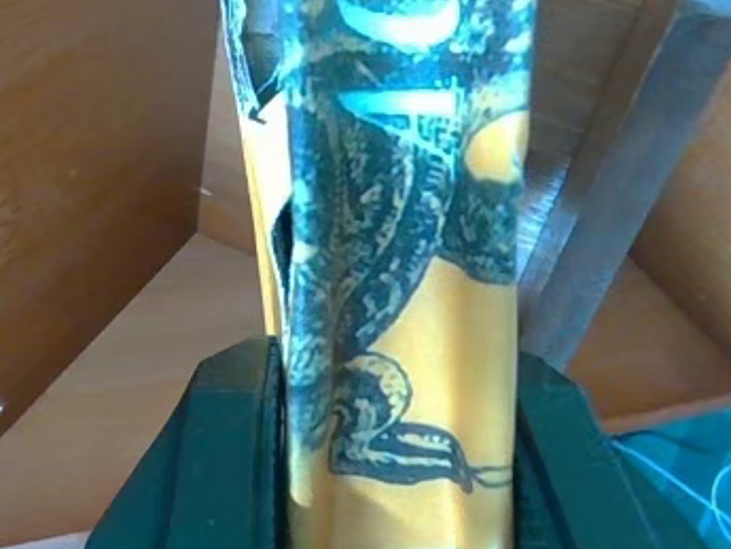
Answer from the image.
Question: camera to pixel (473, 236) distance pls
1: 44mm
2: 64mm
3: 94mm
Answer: 2

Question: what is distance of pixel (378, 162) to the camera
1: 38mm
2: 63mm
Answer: 2

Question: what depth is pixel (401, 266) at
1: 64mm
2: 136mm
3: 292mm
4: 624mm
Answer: 1

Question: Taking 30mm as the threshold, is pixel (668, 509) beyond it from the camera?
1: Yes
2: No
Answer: 1

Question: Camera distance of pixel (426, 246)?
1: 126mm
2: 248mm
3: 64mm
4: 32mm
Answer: 3

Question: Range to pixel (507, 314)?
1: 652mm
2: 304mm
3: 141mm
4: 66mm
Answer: 4

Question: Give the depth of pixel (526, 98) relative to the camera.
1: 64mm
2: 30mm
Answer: 1

